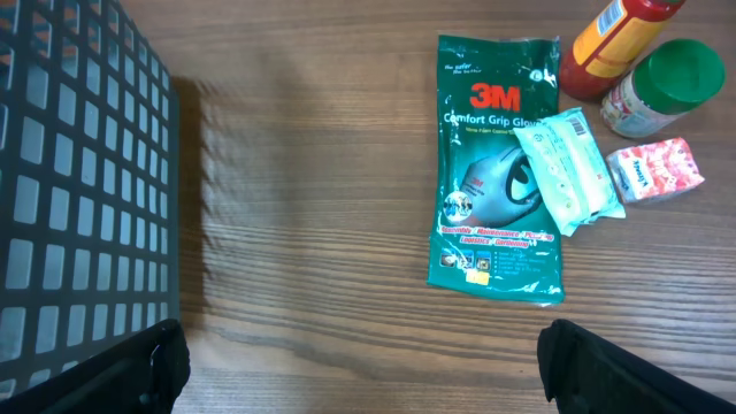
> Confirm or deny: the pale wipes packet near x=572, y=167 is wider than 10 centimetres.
no
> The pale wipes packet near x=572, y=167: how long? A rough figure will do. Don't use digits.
twelve centimetres
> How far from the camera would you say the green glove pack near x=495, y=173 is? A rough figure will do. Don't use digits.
forty centimetres
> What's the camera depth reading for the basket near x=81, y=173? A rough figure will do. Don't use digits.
twenty-five centimetres
